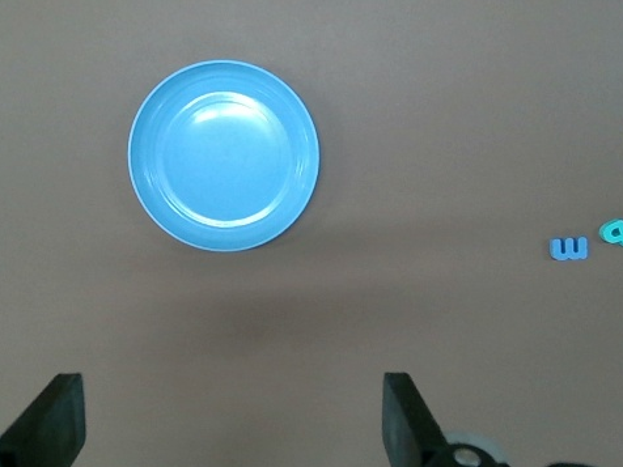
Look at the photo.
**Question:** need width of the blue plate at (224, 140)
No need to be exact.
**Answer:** That'd be about 20 centimeters.

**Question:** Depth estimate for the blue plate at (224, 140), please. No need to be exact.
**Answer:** The depth is 54 centimeters.

